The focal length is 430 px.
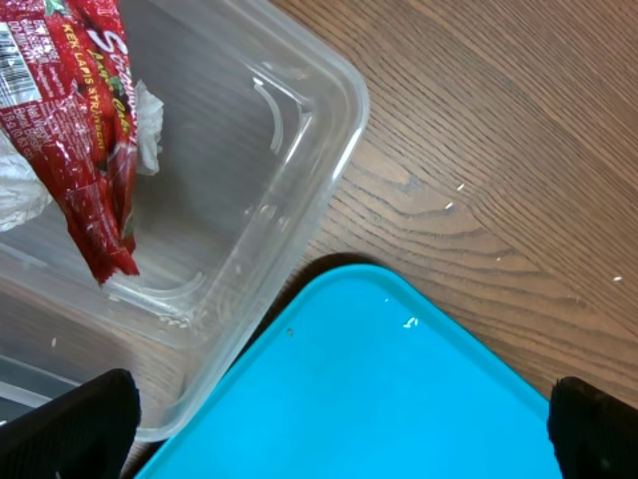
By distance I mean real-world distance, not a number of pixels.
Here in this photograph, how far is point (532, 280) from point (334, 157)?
0.182 m

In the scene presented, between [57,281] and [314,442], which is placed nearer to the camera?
[57,281]

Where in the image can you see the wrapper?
[67,121]

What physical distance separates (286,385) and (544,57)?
28.9 centimetres

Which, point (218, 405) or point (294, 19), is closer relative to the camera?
point (294, 19)

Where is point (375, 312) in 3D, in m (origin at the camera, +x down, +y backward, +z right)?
(0.052, -0.307, 0.041)

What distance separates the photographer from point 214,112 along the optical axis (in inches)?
10.31

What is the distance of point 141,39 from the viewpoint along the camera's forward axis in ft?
0.809

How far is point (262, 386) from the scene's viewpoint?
1.019 ft

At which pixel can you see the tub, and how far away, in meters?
[306, 148], 0.275 meters

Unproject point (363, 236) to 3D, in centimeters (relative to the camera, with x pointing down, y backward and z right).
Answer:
(-0.2, -29.5, 3.1)

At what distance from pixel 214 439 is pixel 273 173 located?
0.196 meters

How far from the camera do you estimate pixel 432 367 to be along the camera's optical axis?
0.326m

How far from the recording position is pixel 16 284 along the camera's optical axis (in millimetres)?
271

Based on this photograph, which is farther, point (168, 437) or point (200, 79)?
point (168, 437)

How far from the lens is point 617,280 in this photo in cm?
33.4

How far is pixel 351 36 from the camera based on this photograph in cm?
26.3

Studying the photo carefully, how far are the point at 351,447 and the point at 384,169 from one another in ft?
0.706

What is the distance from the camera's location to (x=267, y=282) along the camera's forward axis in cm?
28.9
